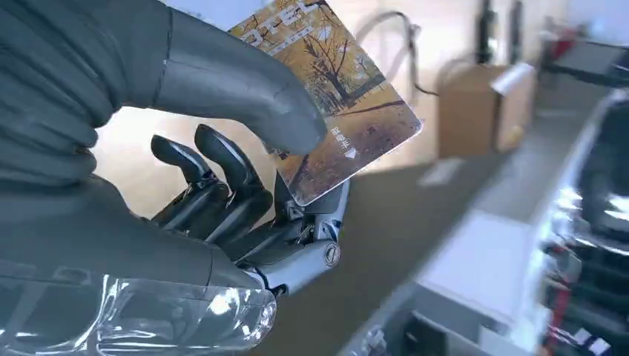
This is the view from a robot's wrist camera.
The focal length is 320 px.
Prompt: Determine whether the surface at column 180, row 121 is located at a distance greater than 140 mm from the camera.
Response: yes

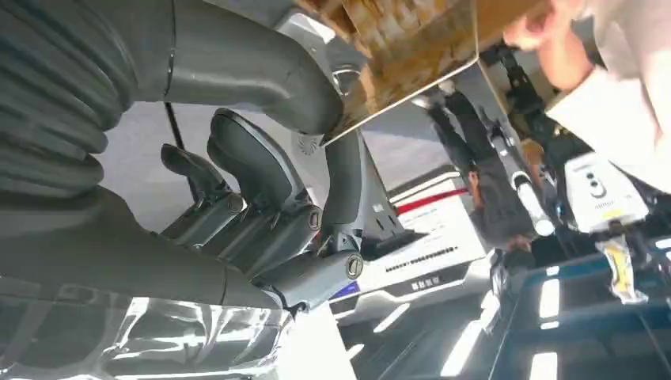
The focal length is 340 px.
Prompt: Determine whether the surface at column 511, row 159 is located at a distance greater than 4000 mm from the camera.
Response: no

